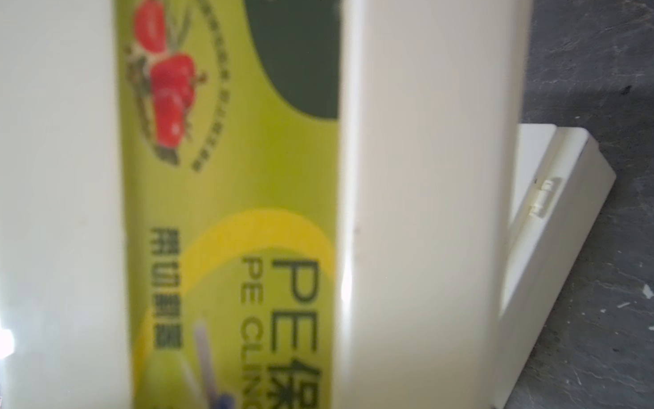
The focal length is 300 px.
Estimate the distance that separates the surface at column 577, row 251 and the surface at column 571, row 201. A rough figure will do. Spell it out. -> six centimetres
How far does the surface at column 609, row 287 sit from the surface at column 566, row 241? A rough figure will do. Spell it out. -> five centimetres
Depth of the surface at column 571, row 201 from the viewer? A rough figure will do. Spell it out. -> twenty-seven centimetres
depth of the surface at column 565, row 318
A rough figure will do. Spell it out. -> thirty centimetres
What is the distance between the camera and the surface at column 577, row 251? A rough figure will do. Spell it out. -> thirty centimetres
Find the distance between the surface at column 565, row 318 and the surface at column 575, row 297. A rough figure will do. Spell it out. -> two centimetres
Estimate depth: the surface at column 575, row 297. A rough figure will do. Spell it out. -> thirty centimetres
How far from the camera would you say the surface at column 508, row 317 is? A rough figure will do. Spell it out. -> twenty-seven centimetres
